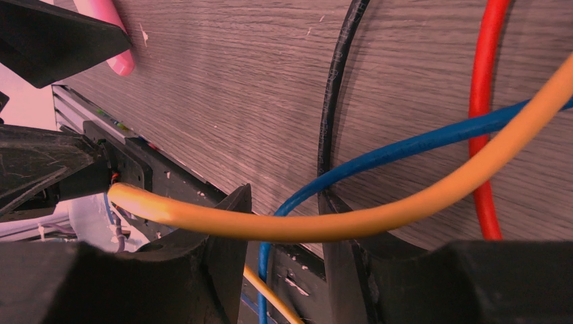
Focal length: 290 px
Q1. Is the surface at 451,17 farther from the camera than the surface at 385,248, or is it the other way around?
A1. The surface at 451,17

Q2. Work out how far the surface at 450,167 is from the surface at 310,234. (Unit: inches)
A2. 3.1 in

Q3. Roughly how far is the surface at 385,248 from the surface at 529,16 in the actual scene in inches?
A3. 3.5 in

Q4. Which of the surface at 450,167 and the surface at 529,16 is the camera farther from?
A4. The surface at 450,167

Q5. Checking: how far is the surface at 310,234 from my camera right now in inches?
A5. 2.6 in

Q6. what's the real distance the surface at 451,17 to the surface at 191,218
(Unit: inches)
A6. 4.5 in

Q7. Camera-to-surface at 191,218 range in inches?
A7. 2.8 in

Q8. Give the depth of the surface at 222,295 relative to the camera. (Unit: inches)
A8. 3.5 in

